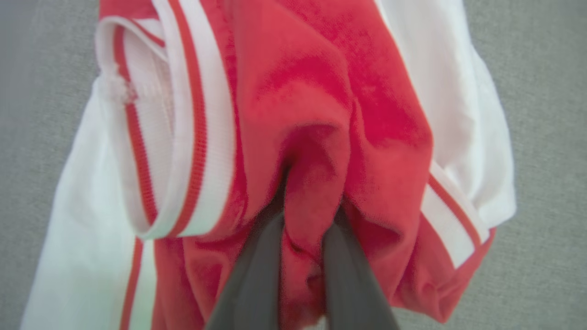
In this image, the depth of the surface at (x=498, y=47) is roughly 113mm.
